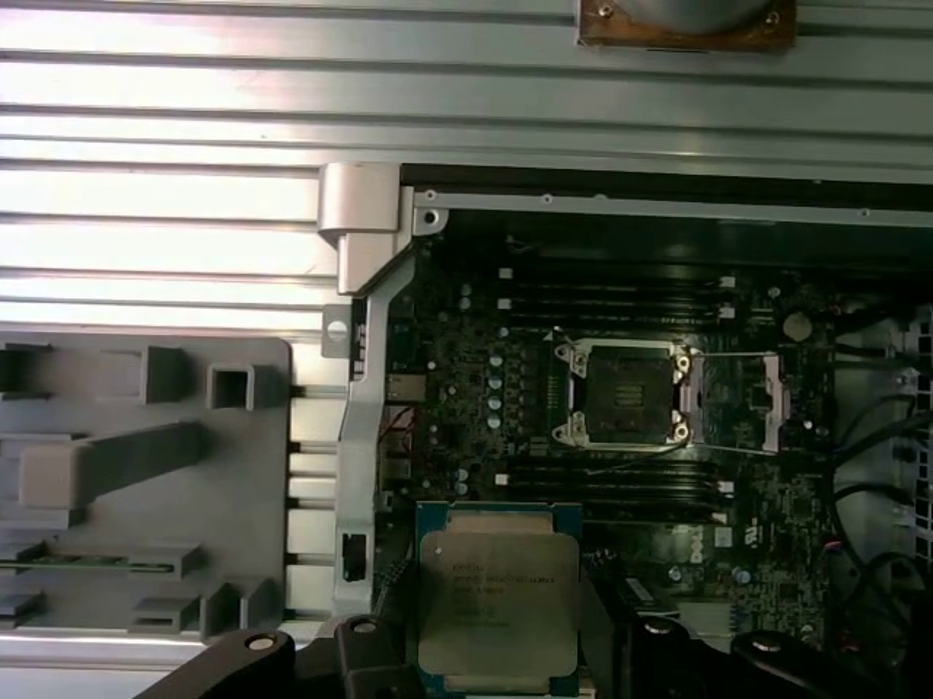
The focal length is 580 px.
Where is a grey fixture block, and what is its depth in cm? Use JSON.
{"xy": [63, 476], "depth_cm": 26.7}
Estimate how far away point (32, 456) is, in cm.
26.8
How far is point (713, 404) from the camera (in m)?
0.394
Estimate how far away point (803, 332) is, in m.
0.390
